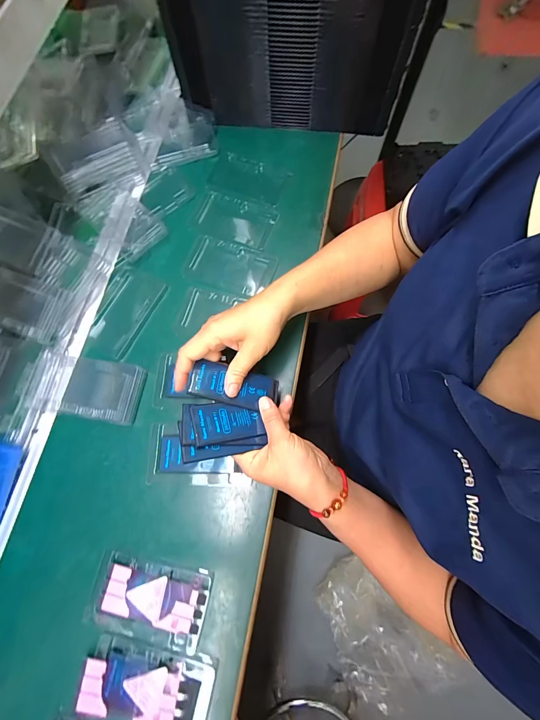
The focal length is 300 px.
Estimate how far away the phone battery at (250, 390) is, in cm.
34.1
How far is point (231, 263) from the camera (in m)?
0.442
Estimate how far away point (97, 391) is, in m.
0.380
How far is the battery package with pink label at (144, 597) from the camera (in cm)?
33.2
